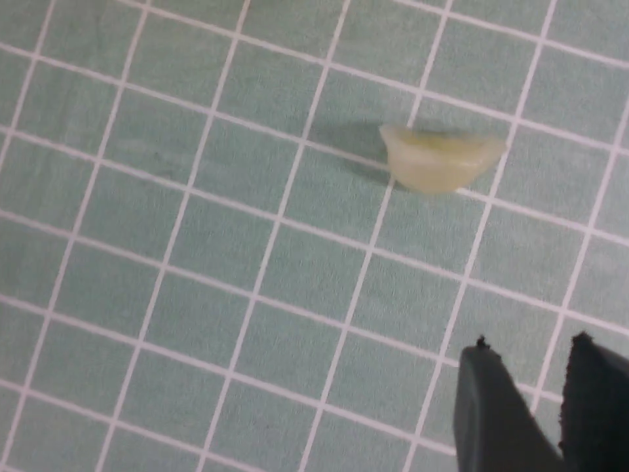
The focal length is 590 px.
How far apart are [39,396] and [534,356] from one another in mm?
247

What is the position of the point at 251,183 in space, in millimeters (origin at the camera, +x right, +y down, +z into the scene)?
(-32, -26, 298)

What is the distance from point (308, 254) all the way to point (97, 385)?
0.411 ft

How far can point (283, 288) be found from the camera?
0.30 meters

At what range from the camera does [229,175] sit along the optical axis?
0.30 m

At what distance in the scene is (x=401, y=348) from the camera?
0.29 meters

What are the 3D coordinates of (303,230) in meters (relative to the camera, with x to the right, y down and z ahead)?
(-0.005, -0.003, 0.297)

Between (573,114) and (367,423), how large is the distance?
0.596 ft

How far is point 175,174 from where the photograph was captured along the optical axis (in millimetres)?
300

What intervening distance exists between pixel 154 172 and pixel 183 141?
0.02 m

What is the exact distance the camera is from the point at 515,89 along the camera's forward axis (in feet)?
0.98

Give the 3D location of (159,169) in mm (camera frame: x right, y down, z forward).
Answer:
(-79, -34, 300)

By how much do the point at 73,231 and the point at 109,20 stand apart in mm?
109

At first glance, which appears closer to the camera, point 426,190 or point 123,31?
point 426,190

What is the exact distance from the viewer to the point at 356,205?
0.30 metres

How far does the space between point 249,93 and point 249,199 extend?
0.05 metres

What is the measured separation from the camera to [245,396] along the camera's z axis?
0.966 ft

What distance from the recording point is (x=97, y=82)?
302mm

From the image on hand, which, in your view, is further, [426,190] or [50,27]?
[50,27]

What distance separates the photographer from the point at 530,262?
29.3 centimetres
